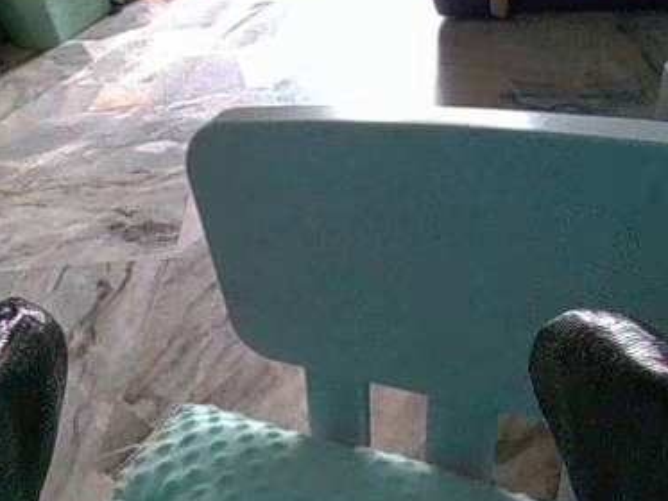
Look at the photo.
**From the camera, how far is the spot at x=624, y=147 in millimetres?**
372 mm

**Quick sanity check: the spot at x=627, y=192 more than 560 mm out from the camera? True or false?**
false

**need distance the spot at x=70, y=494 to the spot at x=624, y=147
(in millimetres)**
951 mm

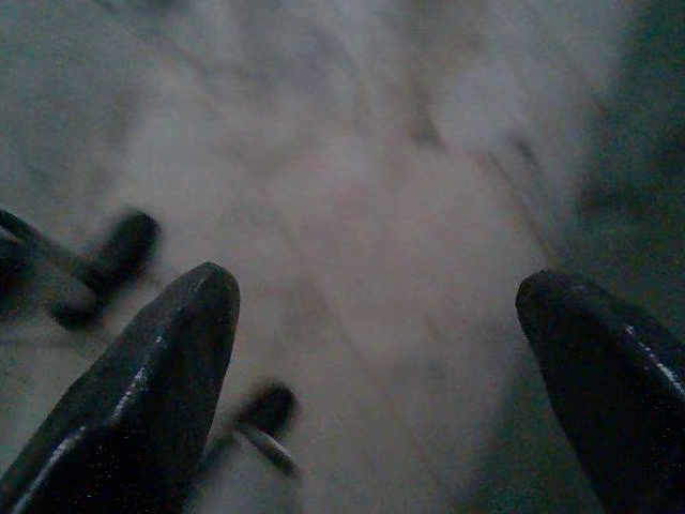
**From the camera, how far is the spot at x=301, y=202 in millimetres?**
687 mm

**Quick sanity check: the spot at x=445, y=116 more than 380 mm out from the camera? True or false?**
true

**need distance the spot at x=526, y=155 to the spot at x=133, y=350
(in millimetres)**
798 mm

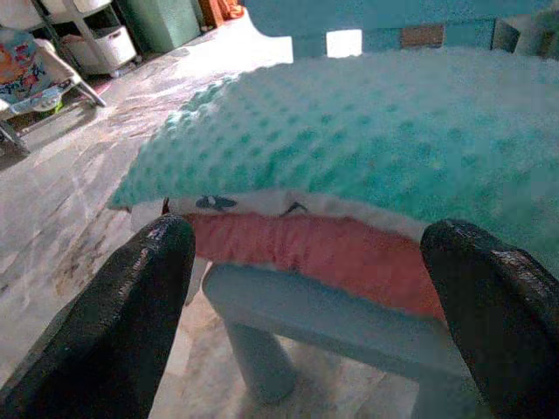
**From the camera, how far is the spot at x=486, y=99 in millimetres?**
242 mm

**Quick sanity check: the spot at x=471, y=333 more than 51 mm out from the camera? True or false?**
true

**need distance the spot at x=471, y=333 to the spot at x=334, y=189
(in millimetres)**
170 mm

